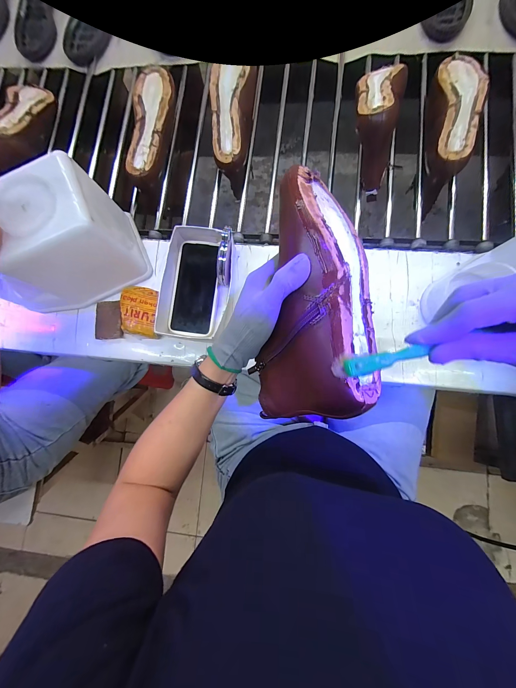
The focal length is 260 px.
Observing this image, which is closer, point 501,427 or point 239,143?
point 239,143

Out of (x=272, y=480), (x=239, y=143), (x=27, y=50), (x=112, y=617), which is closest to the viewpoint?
(x=112, y=617)

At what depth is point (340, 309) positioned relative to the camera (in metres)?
0.219

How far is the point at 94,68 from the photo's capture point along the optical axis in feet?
2.013

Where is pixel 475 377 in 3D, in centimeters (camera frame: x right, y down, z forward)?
(35.1, 5.3, 41.6)

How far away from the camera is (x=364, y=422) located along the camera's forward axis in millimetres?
516

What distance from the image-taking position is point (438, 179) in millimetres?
479

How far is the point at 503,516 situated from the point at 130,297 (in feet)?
5.212

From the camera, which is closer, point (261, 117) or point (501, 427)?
point (261, 117)

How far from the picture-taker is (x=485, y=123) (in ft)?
1.692

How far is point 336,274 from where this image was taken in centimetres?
22.4

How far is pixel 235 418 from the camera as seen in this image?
52.4 centimetres

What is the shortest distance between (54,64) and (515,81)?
1017 mm

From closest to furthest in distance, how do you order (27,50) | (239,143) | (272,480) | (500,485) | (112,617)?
1. (112,617)
2. (272,480)
3. (239,143)
4. (27,50)
5. (500,485)

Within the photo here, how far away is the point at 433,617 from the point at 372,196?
58.1cm

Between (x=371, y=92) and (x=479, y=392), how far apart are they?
1.783 ft

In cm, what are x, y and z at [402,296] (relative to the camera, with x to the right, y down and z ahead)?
(24.8, -8.1, 44.3)

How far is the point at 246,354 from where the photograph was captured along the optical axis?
0.891 feet

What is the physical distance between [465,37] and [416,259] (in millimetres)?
538

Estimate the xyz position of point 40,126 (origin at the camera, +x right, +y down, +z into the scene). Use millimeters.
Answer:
(-464, -464, 552)

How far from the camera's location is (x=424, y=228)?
2.123 ft

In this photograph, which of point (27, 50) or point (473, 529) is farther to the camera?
point (473, 529)

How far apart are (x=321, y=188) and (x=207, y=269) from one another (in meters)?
0.246
